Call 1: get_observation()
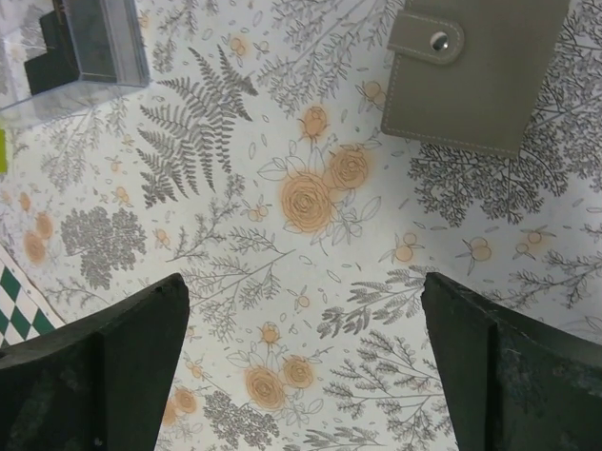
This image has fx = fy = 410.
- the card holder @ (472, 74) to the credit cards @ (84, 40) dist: 28.6 cm.
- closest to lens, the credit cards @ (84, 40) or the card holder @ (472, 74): The card holder.
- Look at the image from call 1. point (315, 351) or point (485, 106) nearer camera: Point (485, 106).
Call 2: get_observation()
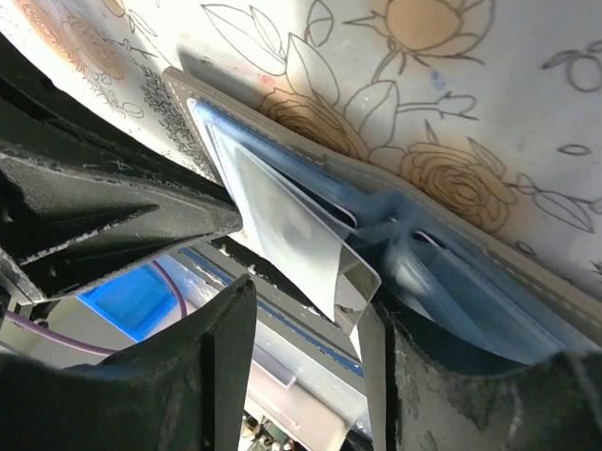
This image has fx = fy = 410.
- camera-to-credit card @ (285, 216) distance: 13.2 cm.
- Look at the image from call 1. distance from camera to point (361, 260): 28.6 cm.
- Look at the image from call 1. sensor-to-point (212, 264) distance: 35.3 cm.
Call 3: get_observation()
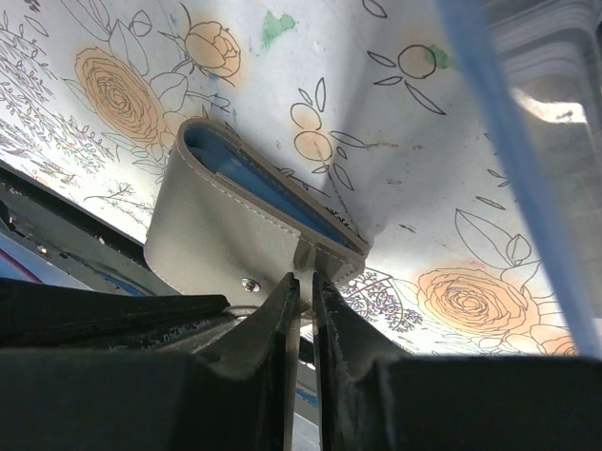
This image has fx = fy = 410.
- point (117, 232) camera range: 26.1 cm.
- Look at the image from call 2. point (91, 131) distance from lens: 13.9 cm.
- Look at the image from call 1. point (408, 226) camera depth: 26.5 cm.
